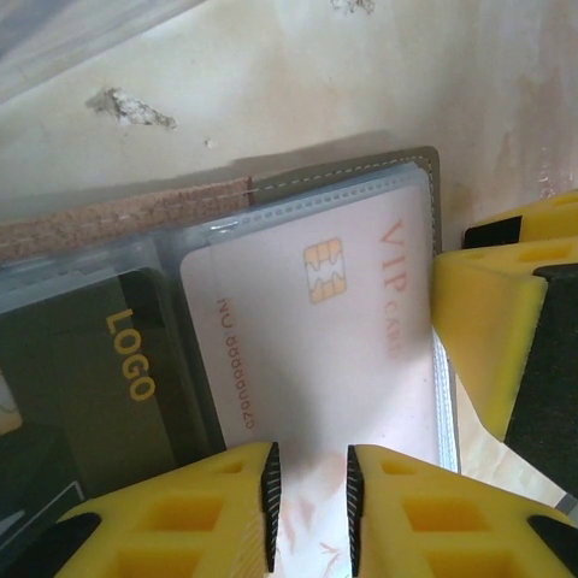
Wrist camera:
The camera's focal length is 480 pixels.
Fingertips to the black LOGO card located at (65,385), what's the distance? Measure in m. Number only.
0.05

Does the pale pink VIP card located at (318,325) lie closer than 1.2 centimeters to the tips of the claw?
nope

